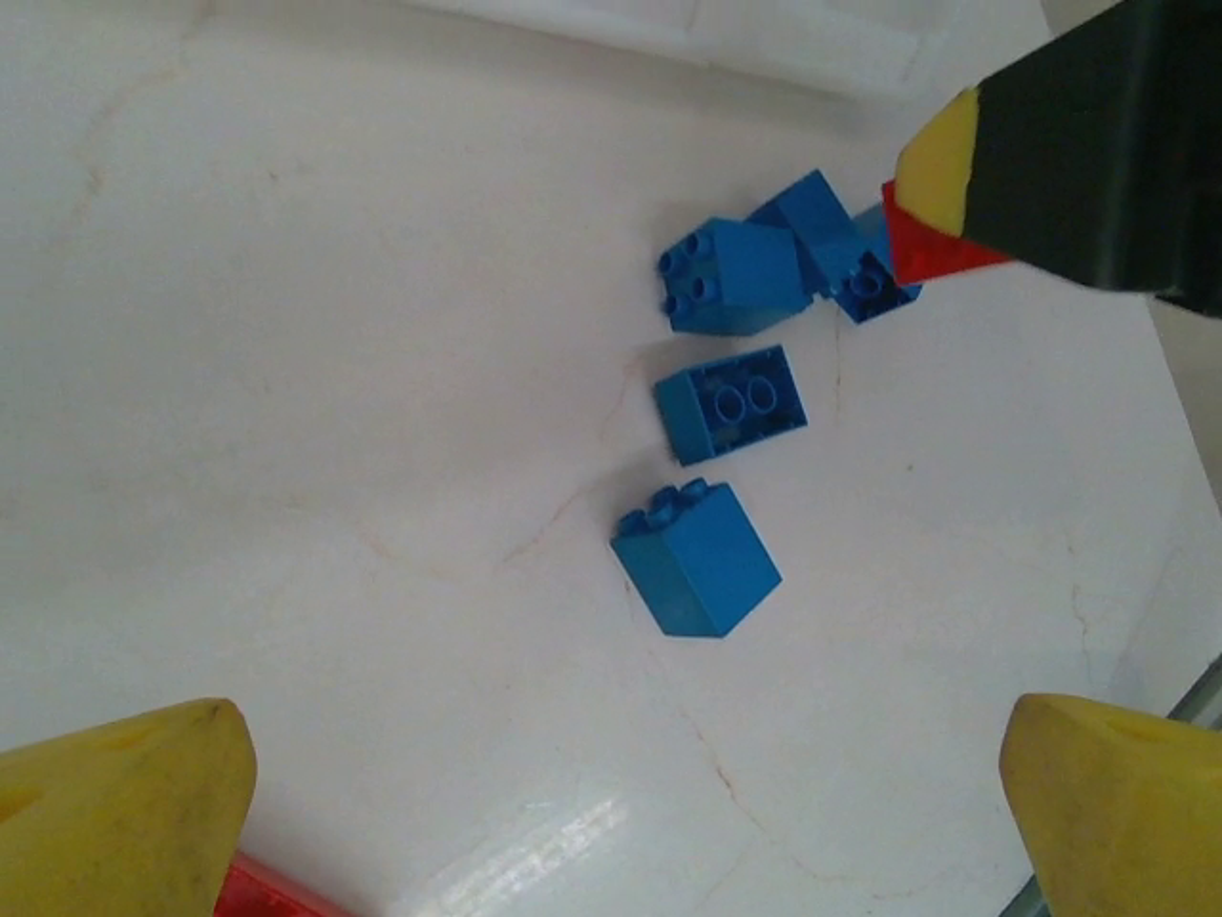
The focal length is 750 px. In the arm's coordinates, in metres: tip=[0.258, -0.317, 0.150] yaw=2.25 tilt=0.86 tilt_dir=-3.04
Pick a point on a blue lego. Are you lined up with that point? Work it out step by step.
Blue lego: pixel (694, 554)
Spot straight below the gripper: (364, 690)
Error right in the picture: about 0.088 m
Error up in the picture: about 0.038 m
Picture right, in the arm's axes = (cos(yaw), sin(yaw)) = (cos(2.25), sin(2.25)) = (-0.628, 0.778)
Picture up, in the arm's axes = (-sin(yaw), cos(yaw)) = (-0.778, -0.628)
Move = error right * picture right + error up * picture up = 0.088 * (-0.628, 0.778) + 0.038 * (-0.778, -0.628) = (-0.085, 0.045) m
Goal = tip + move = (0.258, -0.317) + (-0.085, 0.045) = (0.173, -0.272) m
Length of the move = sqrt((-0.085)^2 + 0.045^2) = 0.096 m
Lined up (within 0.02 m)? 0.096 >= 0.02, so no
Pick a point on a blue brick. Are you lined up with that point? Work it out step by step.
Blue brick: pixel (732, 277)
Spot straight below the gripper: (364, 690)
Error right in the picture: about 0.105 m
Error up in the picture: about 0.132 m
Picture right, in the arm's axes = (cos(yaw), sin(yaw)) = (cos(2.25), sin(2.25)) = (-0.628, 0.778)
Picture up, in the arm's axes = (-sin(yaw), cos(yaw)) = (-0.778, -0.628)
Move = error right * picture right + error up * picture up = 0.105 * (-0.628, 0.778) + 0.132 * (-0.778, -0.628) = (-0.169, -0.001) m
Goal = tip + move = (0.258, -0.317) + (-0.169, -0.001) = (0.089, -0.318) m
Length of the move = sqrt((-0.169)^2 + (-0.001)^2) = 0.169 m
Lined up (within 0.02 m)? 0.169 >= 0.02, so no
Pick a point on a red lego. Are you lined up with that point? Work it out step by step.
Red lego: pixel (923, 253)
Spot straight below the gripper: (364, 690)
Error right in the picture: about 0.146 m
Error up in the picture: about 0.131 m
Picture right, in the arm's axes = (cos(yaw), sin(yaw)) = (cos(2.25), sin(2.25)) = (-0.628, 0.778)
Picture up, in the arm's axes = (-sin(yaw), cos(yaw)) = (-0.778, -0.628)
Move = error right * picture right + error up * picture up = 0.146 * (-0.628, 0.778) + 0.131 * (-0.778, -0.628) = (-0.194, 0.031) m
Goal = tip + move = (0.258, -0.317) + (-0.194, 0.031) = (0.064, -0.286) m
Length of the move = sqrt((-0.194)^2 + 0.031^2) = 0.196 m
Lined up (within 0.02 m)? 0.196 >= 0.02, so no
